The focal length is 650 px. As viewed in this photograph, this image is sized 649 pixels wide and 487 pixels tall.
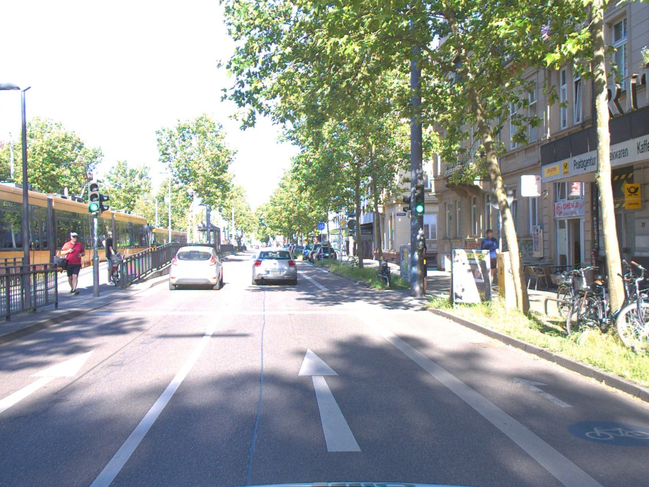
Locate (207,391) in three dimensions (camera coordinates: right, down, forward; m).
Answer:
(-1.22, 1.47, 6.86)

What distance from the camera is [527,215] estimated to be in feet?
84.6

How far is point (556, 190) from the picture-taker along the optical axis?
2315cm

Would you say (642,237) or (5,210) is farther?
(5,210)

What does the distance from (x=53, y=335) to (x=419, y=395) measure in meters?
7.15

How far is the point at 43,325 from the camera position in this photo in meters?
11.9

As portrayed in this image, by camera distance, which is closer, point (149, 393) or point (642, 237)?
point (149, 393)

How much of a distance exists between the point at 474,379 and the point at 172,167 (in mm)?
45096

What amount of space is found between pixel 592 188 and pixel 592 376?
47.1ft

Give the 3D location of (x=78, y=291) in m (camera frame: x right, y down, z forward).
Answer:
(-7.18, 1.35, 19.20)

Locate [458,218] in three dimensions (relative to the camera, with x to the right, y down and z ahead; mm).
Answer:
(7336, -1304, 35640)

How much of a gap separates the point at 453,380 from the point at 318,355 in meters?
2.36

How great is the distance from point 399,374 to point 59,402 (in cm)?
373

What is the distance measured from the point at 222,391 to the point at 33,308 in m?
8.10

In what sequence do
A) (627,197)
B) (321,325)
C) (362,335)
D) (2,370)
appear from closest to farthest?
(2,370)
(362,335)
(321,325)
(627,197)

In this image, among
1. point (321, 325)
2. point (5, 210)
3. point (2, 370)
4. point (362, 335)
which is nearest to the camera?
point (2, 370)

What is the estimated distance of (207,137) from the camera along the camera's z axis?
159ft

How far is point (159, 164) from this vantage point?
48.0 metres

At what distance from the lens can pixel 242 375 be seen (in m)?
7.71

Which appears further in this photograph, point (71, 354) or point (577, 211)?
point (577, 211)

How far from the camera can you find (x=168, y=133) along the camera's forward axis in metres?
48.4

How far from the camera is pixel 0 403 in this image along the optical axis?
6.22 meters

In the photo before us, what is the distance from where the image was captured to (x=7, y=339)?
10.2 m
